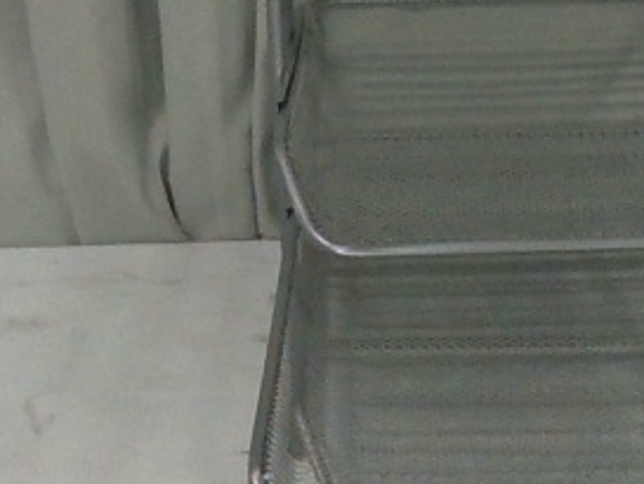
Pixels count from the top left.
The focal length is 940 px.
viewer distance to pixel 90,157 (m)	0.705
pixel 404,414 depth value (m)	0.551
distance from camera to pixel 3,182 (m)	0.724
pixel 27,161-pixel 147,428 closer to camera	pixel 147,428
pixel 581,360 z distance from camera (m)	0.590
range to pixel 366,79 (m)	0.732
